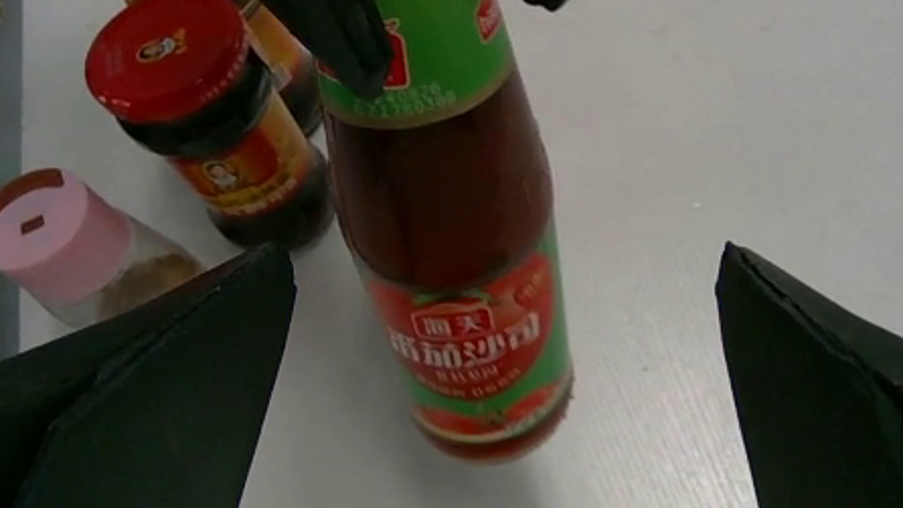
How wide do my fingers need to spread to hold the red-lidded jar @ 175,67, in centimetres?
5.6 centimetres

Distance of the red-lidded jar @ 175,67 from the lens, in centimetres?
31.3 centimetres

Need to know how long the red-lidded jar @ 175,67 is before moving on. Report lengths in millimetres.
142 millimetres

